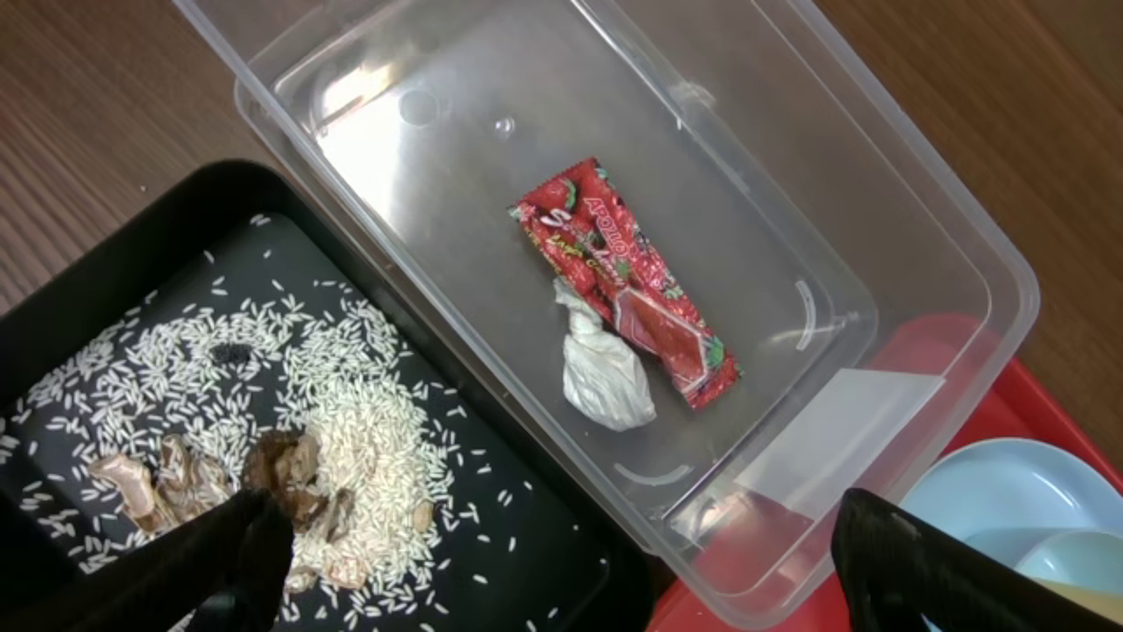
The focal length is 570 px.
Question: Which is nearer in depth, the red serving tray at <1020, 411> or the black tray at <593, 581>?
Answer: black tray

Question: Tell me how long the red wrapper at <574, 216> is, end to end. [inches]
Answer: 5.3

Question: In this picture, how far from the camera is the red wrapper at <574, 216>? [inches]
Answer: 11.0

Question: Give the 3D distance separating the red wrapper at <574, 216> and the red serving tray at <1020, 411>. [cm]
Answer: 28.4

